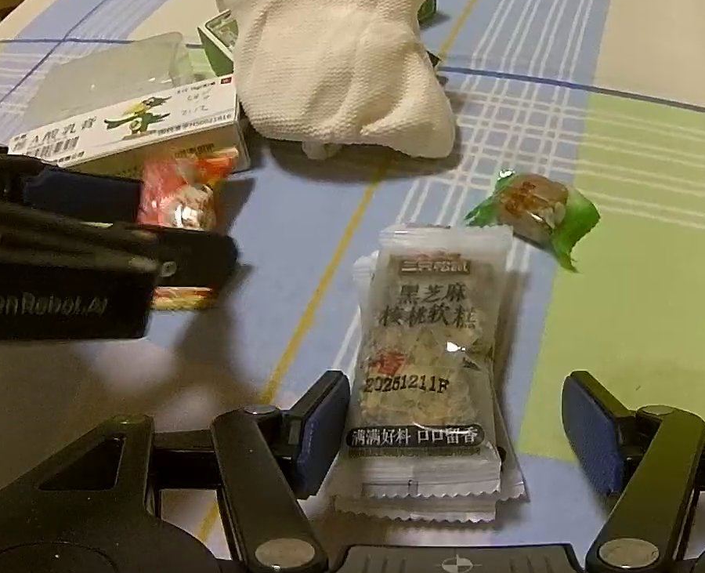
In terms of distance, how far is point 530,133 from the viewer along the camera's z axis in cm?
22.7

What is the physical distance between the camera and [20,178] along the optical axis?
0.604ft

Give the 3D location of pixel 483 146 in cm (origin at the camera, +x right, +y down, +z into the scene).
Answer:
(5.2, -5.6, 22.7)

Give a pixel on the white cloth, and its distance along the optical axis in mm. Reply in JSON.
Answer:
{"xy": [341, 55], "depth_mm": 204}

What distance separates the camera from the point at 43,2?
1.381 ft

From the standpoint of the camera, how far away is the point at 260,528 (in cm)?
6.7

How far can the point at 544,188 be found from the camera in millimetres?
191

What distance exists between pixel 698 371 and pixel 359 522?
0.109 meters

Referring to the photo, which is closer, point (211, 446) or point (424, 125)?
point (211, 446)

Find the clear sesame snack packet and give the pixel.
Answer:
[431,368]

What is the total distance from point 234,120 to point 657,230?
16.7 centimetres

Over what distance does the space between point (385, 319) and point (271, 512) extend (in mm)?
93

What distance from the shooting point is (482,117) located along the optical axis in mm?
237

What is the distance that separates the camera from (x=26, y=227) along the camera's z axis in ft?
0.343

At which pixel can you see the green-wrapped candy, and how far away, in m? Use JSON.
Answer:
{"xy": [533, 208], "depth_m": 0.188}

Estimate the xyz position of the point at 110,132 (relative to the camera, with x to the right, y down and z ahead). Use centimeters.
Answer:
(-10.8, -6.4, 23.4)

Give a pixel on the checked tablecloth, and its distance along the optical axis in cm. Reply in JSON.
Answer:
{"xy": [654, 31], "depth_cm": 25.7}

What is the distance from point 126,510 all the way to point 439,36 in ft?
0.891

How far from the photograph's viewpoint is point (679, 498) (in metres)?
0.064

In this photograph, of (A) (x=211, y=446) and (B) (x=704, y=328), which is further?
(B) (x=704, y=328)

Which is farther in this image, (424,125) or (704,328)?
(424,125)
